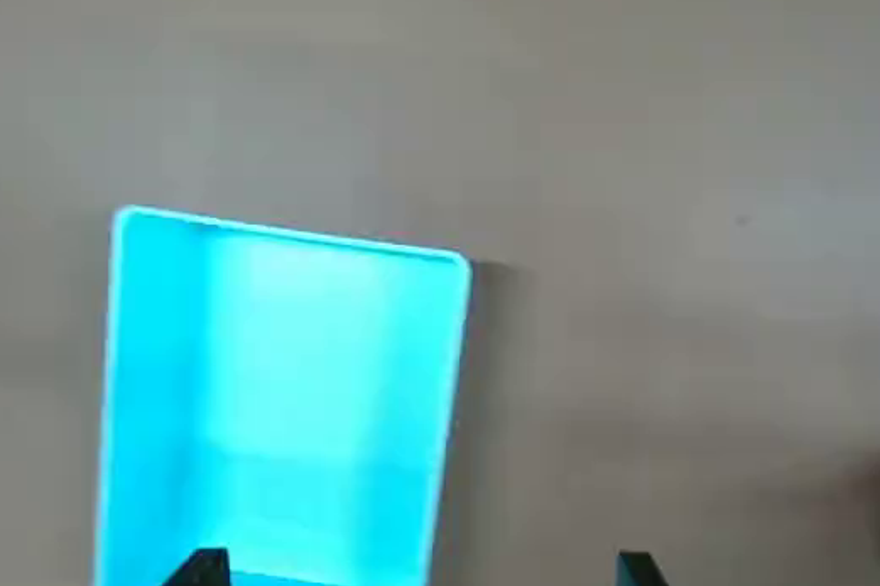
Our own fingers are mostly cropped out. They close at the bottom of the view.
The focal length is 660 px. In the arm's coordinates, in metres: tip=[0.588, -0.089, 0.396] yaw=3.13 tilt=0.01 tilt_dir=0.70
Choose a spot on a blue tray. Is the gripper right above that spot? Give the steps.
Blue tray: at (277, 407)
Spot straight below the gripper: (464, 346)
Error right in the image ≈ -0.160 m
Error up in the image ≈ -0.053 m
Image right, in the arm's axes = (cos(yaw), sin(yaw)) = (cos(3.13), sin(3.13)) = (-1.000, 0.012)
Image up, in the arm's axes = (-sin(yaw), cos(yaw)) = (-0.012, -1.000)
Move = error right * image right + error up * image up = -0.160 * (-1.000, 0.012) + (-0.053) * (-0.012, -1.000) = (0.161, 0.051) m
Target = tip + move = (0.588, -0.089) + (0.161, 0.051) = (0.749, -0.038) m
Distance to move = sqrt(0.161^2 + 0.051^2) = 0.169 m
Lined up (within 0.02 m)? 0.169 >= 0.02, so no
